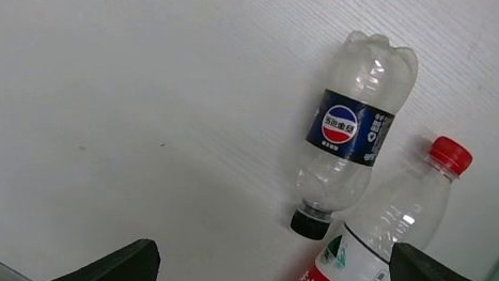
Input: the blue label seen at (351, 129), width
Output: ~52 millimeters
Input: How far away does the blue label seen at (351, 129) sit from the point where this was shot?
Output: ~292 millimeters
